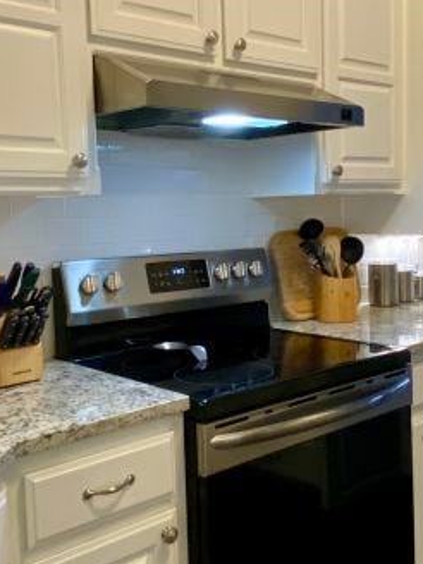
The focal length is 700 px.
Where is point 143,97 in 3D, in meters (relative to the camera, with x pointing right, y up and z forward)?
(-0.15, 0.40, 1.54)

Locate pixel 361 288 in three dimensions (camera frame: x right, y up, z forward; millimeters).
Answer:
(587, -22, 2715)

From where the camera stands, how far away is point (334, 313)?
234 cm

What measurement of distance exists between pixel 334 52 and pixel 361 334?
87 centimetres

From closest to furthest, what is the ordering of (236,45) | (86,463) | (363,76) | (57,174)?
1. (86,463)
2. (57,174)
3. (236,45)
4. (363,76)

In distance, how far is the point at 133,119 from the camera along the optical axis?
169 cm

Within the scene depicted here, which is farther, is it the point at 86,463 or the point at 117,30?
the point at 117,30

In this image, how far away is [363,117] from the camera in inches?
84.1

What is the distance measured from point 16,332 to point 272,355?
679 mm

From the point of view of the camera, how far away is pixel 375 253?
2811 mm

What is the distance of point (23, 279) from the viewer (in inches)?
62.6

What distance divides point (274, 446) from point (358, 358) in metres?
0.35

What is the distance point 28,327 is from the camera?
5.20 feet

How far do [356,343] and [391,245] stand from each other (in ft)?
3.25

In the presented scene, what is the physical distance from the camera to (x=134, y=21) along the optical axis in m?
1.68

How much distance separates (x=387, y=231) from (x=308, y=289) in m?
0.42

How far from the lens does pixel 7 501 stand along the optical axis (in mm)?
1242

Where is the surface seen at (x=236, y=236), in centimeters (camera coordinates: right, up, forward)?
(8, 15, 231)

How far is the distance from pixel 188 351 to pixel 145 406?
0.57 metres

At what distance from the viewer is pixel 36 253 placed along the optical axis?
6.15 feet

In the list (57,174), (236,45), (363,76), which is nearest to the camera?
(57,174)

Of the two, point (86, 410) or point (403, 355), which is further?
point (403, 355)

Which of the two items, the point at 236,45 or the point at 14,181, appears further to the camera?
the point at 236,45
